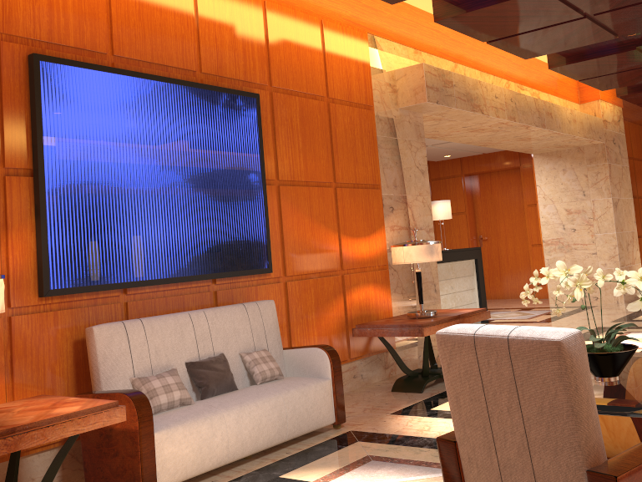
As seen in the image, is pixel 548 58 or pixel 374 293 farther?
pixel 548 58

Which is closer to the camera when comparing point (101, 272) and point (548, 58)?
point (101, 272)

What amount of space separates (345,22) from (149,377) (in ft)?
13.7

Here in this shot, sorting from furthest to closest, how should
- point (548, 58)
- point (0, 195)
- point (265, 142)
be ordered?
point (548, 58) → point (265, 142) → point (0, 195)

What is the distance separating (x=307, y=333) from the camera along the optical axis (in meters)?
6.31

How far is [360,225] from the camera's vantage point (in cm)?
705

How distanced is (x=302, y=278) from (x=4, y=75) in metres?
2.95

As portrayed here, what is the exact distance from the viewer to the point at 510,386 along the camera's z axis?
2320 mm

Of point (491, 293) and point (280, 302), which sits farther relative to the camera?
point (491, 293)

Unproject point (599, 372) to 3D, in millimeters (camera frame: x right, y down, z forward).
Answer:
(1390, 653, 3736)

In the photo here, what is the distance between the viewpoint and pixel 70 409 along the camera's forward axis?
3641 mm

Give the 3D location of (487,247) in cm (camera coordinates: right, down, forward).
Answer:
(354, 14, 1576)

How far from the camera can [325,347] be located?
5.41 m

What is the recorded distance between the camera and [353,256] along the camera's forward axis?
22.7 ft

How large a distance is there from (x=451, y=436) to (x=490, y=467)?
21cm

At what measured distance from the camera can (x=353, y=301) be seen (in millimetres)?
6869

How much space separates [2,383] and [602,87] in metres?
8.96

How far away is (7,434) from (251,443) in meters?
1.67

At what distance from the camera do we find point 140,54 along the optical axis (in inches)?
201

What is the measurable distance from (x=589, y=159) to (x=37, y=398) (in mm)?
10837

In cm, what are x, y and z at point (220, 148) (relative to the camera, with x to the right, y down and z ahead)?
(-76, -70, 558)

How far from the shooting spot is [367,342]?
7.00 metres

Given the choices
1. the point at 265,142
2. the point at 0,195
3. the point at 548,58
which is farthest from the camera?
the point at 548,58
